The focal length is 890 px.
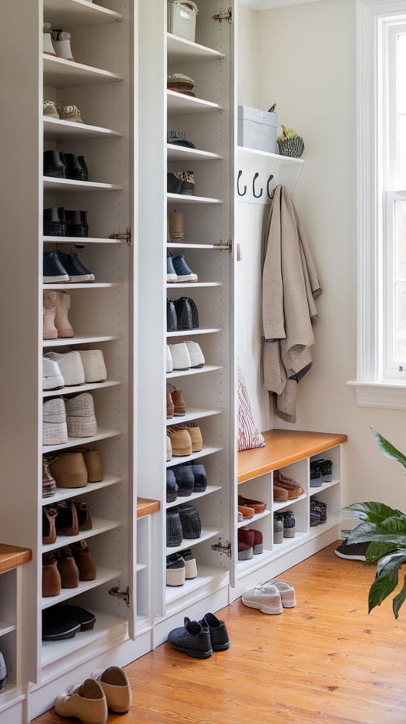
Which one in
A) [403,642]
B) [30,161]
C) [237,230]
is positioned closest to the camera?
[30,161]

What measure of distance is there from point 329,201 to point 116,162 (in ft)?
6.15

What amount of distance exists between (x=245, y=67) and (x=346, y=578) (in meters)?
2.63

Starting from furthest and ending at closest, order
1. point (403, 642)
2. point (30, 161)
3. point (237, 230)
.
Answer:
point (237, 230)
point (403, 642)
point (30, 161)

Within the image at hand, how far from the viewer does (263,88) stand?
4.74 meters

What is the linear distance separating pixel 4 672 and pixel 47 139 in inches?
69.8

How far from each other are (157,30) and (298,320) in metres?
1.79

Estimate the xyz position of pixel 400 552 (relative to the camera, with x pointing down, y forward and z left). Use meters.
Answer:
(0.61, 2.89, -0.63)

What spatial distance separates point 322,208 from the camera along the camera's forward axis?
4638 millimetres

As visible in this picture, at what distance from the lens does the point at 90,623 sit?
3009mm

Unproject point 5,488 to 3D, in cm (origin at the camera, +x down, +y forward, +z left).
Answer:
(38, 270, 59)

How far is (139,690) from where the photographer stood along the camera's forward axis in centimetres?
296

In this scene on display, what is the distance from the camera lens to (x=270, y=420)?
189 inches

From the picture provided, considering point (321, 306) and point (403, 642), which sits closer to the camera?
point (403, 642)

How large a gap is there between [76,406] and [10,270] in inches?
21.3

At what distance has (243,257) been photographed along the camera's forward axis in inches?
175

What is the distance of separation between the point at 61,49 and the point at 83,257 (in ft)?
2.32

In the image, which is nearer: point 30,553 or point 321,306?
point 30,553

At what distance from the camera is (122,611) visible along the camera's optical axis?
10.3ft

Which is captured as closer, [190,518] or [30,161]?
[30,161]

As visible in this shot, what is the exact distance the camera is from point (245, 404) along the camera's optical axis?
4.37 m

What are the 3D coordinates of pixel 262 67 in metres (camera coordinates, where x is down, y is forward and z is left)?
(-1.60, 4.73, -0.32)

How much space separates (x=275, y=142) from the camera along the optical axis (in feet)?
14.9
